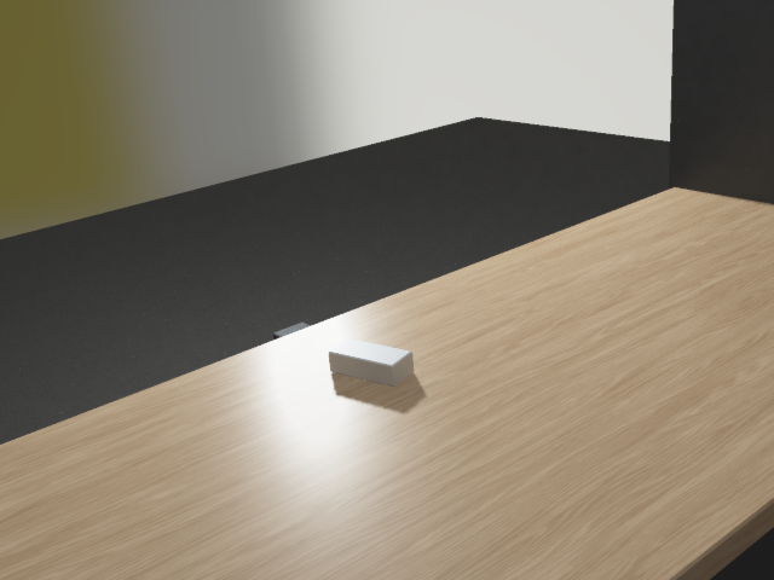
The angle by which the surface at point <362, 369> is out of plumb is 0 degrees.
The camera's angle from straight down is 69 degrees.
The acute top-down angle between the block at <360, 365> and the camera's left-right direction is 34 degrees.
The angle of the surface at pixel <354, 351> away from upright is 88 degrees.
